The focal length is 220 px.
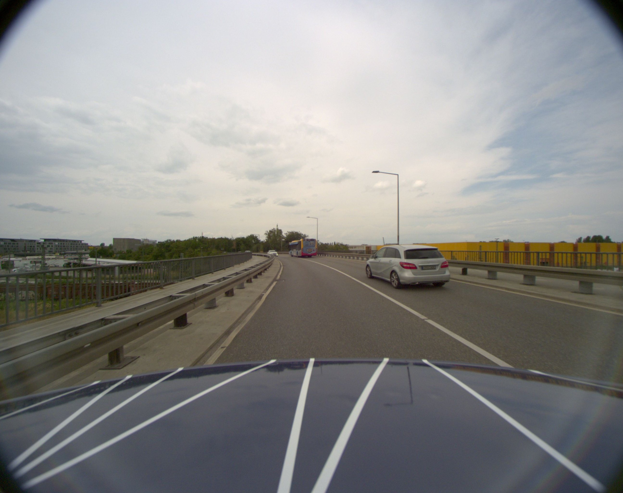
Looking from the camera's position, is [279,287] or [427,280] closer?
[427,280]

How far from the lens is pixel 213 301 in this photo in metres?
4.85

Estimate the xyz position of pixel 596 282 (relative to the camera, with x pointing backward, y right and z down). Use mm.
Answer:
(-5179, 6724, 780)

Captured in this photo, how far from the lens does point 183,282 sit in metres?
9.14

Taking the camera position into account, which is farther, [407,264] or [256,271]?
[256,271]

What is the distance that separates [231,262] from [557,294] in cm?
1638

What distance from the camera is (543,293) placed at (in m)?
6.31

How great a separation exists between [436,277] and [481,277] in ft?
17.7

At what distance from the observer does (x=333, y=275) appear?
505 inches

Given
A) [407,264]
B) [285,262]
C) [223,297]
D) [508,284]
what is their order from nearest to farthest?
[223,297]
[407,264]
[508,284]
[285,262]

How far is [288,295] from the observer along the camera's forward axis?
798 cm

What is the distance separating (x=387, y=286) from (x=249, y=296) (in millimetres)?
5386

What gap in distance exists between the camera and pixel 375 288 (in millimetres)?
8516

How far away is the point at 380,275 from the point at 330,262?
15524mm

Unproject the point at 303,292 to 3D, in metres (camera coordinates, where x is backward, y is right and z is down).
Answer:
(-8.20, -0.36, 1.63)

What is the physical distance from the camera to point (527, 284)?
6.96m

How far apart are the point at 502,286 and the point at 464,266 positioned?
2.74 metres

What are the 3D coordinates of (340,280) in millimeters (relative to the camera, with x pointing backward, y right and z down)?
(-10890, 1388, 1580)

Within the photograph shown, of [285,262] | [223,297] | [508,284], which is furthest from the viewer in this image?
[285,262]

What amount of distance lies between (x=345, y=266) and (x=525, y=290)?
12.2 meters

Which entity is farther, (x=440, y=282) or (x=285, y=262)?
(x=285, y=262)

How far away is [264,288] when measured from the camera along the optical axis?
9.01 metres

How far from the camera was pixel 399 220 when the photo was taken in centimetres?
2137
